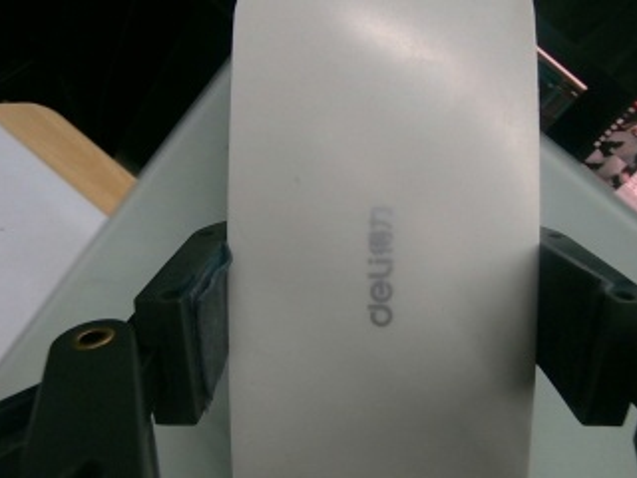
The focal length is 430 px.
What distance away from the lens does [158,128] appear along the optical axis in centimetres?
151.3

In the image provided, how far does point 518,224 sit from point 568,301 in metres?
0.02

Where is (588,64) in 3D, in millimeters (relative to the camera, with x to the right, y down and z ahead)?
(835, -539, 1289)

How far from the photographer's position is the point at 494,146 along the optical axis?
0.280ft

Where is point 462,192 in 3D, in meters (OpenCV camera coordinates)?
(0.029, -0.009, 0.085)

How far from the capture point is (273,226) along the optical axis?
0.09 meters

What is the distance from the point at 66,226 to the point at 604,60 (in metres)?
1.81

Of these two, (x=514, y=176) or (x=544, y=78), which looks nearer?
(x=514, y=176)

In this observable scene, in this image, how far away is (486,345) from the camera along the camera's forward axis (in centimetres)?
8.4

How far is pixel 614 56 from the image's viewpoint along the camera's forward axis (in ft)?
4.92

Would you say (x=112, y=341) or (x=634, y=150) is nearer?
(x=112, y=341)

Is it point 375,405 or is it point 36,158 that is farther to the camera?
point 36,158

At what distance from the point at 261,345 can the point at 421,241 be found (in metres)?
0.04

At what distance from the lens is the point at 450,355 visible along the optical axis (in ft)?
0.28

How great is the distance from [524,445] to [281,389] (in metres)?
0.05

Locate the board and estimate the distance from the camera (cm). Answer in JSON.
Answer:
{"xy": [578, 200], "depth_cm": 12.0}

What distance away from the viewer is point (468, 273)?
8.5cm

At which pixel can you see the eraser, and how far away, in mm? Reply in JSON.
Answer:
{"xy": [381, 247], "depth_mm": 86}

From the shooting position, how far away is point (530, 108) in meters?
0.09
